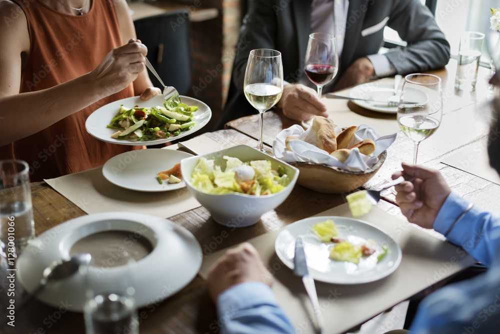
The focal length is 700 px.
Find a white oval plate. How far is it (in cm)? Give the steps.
Position in the image: (148, 269)
Endpoints: (16, 263), (201, 253)
Size in pixels = √((201 - 16)² + (263 - 253)²) = 185 px
True size ≈ 29.3 cm
Distance from the camera = focal length · true size / size in pixels = 700 · 29.3 / 185 = 110.9 cm
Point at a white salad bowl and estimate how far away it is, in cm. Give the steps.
Position in the image: (238, 201)
Endpoints: (186, 184), (289, 192)
Size in pixels = √((289 - 186)² + (192 - 184)²) = 103 px
True size ≈ 18.2 cm
Distance from the camera = focal length · true size / size in pixels = 700 · 18.2 / 103 = 123.7 cm
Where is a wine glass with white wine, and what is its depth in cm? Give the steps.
Position in the image: (263, 83)
Endpoints: (261, 150), (265, 48)
Size in pixels = √((265 - 261)² + (150 - 48)²) = 102 px
True size ≈ 21.7 cm
Distance from the camera = focal length · true size / size in pixels = 700 · 21.7 / 102 = 148.9 cm
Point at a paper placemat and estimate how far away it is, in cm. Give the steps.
Position in the image: (120, 197)
Endpoints: (45, 181), (198, 206)
Size in pixels = √((198 - 45)² + (206 - 181)²) = 155 px
True size ≈ 30.2 cm
Distance from the camera = focal length · true size / size in pixels = 700 · 30.2 / 155 = 136.4 cm
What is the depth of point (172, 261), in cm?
110.9
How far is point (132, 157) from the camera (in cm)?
148.4
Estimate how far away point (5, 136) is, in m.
1.571
